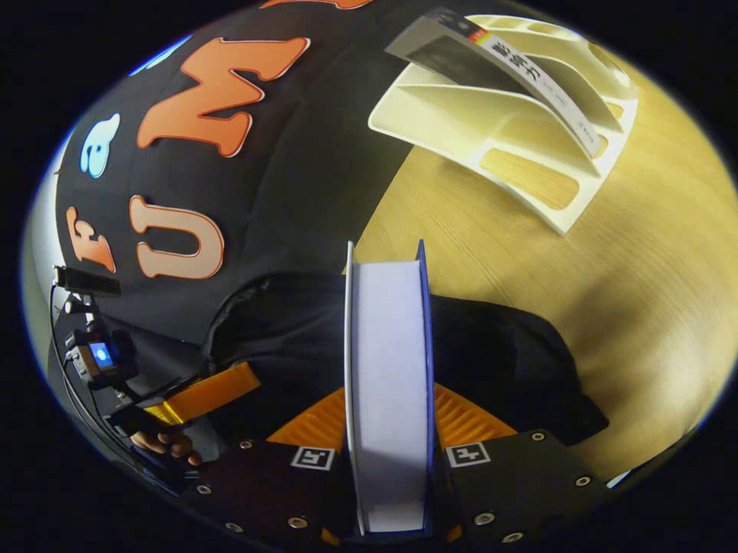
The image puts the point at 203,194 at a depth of 0.449 m.
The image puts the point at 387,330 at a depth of 0.111 m.
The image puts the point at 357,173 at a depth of 0.568 m.
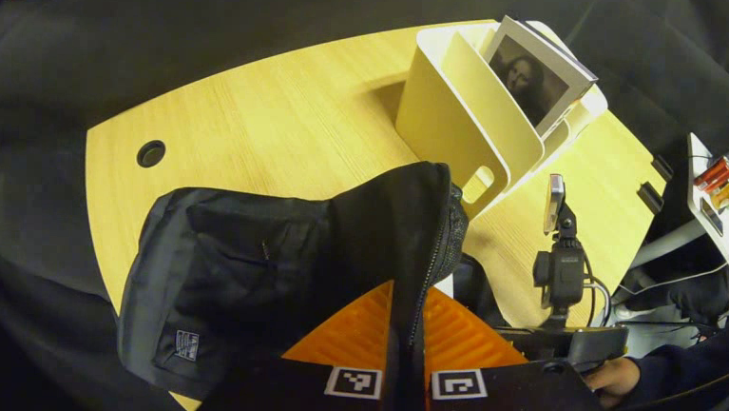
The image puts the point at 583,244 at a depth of 0.455 m.
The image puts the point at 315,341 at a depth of 0.096 m.
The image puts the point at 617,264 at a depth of 0.442 m.
